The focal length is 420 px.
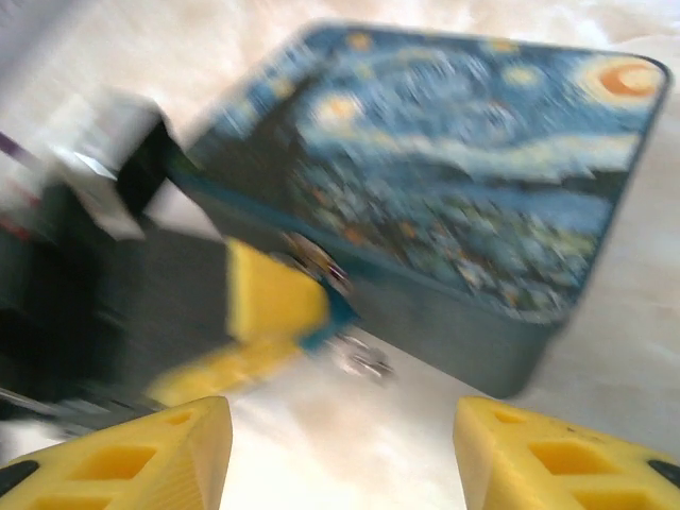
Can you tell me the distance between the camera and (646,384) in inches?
6.97

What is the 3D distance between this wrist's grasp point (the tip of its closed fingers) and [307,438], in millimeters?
134

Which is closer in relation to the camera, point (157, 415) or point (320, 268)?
point (157, 415)

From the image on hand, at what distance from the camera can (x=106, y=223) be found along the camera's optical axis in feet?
0.584

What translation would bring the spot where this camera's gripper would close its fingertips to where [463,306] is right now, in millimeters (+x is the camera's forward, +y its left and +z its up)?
(31, -36, 21)

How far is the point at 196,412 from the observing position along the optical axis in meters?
0.081

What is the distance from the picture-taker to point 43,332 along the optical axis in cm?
11.9

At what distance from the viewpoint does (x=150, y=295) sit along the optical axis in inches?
5.14

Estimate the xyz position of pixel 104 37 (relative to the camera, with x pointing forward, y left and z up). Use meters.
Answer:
(0.468, 0.267, 0.251)

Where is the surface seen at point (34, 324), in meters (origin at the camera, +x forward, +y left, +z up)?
(0.115, 0.085, -0.018)

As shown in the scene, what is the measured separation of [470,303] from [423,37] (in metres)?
0.140

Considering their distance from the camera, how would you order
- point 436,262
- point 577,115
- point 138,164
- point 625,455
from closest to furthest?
point 625,455 → point 436,262 → point 577,115 → point 138,164

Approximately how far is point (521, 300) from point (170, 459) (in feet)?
0.313

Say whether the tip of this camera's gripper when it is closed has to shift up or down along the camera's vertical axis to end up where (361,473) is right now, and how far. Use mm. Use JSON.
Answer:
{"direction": "down", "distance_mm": 67}

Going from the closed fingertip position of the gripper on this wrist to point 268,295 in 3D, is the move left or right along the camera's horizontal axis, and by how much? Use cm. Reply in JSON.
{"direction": "left", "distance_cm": 2.5}

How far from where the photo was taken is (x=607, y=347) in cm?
18.7

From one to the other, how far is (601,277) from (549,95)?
0.094m

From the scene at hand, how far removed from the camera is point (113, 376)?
12.3 cm

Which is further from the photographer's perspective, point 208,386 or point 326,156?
point 326,156

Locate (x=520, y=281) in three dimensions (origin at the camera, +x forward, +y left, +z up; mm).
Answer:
(120, -52, -6)

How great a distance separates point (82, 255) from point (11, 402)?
46 mm

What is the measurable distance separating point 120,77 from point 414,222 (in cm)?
41.3

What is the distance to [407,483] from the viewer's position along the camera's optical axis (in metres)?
0.191

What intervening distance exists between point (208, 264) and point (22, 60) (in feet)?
1.997

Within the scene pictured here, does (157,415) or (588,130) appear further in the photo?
(588,130)

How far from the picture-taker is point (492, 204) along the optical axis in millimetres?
138

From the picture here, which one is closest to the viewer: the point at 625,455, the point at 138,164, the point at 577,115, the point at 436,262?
the point at 625,455
